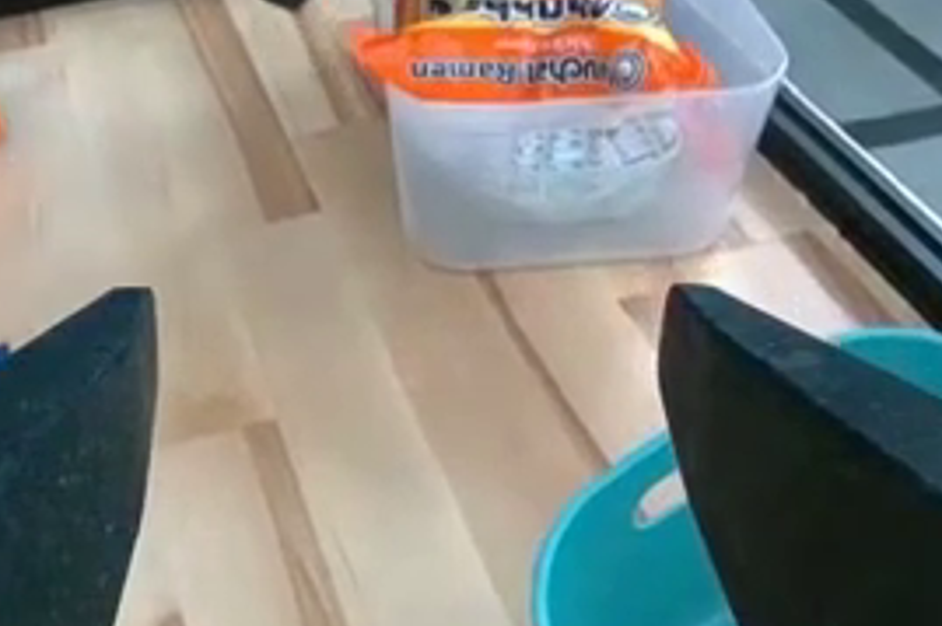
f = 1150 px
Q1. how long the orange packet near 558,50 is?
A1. around 10.5 cm

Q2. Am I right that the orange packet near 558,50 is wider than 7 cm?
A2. no

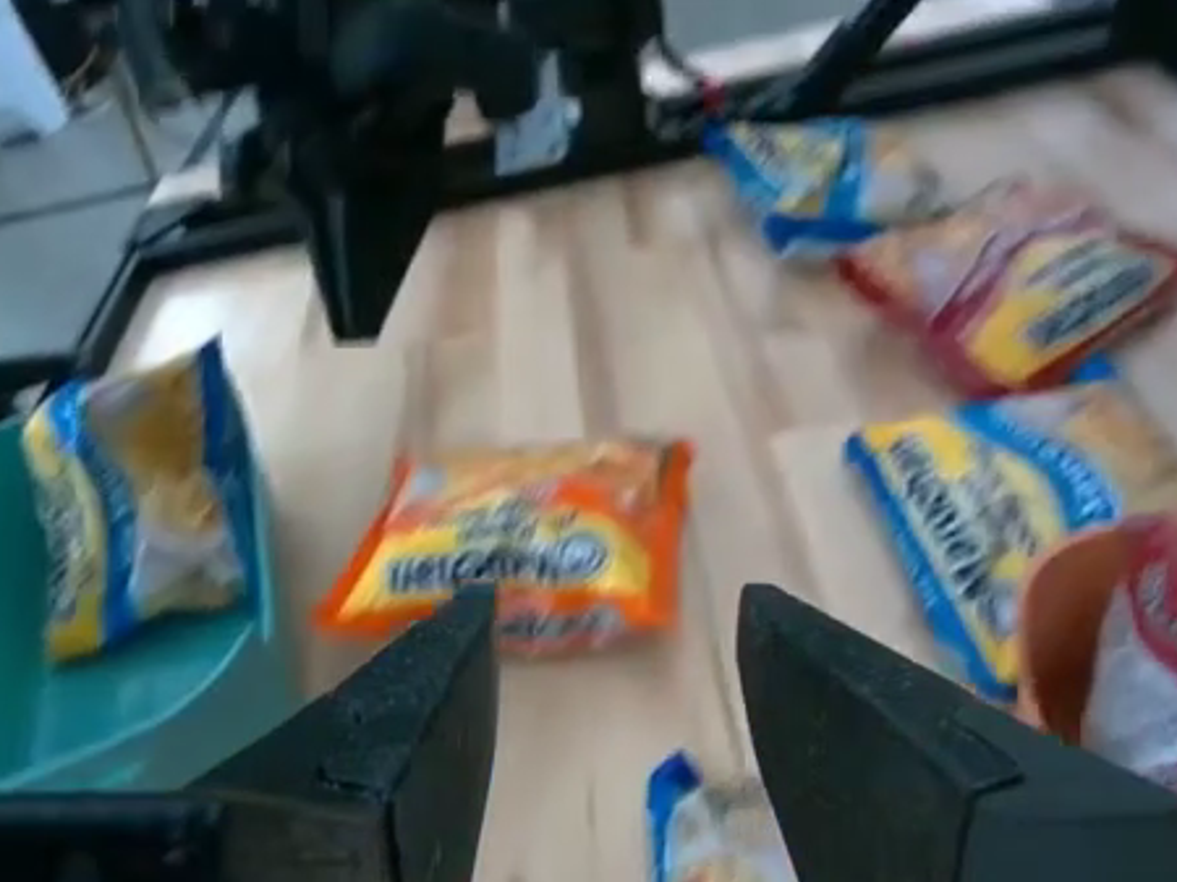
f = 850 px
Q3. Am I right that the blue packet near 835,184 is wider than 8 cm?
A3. yes

